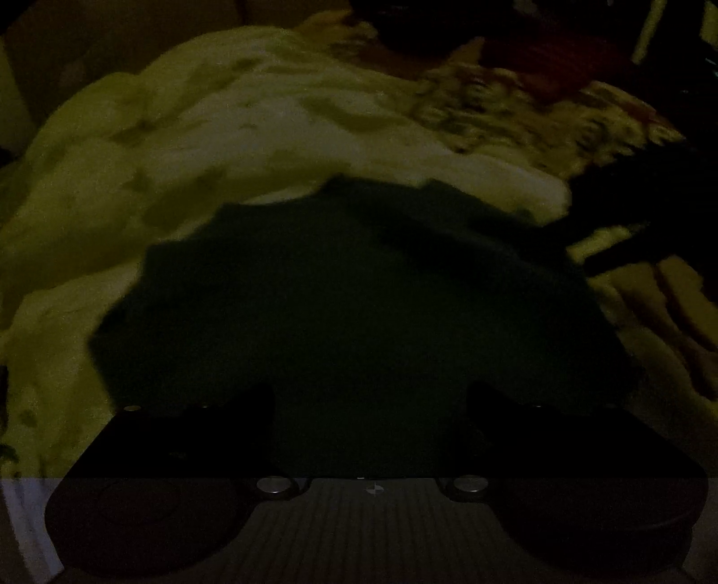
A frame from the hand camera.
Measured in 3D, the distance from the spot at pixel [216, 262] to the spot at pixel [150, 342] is 2.9 inches.
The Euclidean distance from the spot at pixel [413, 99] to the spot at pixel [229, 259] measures 15.8 inches.
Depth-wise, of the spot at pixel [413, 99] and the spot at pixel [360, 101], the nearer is the spot at pixel [360, 101].
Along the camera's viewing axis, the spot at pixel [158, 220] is 10.9 inches out.
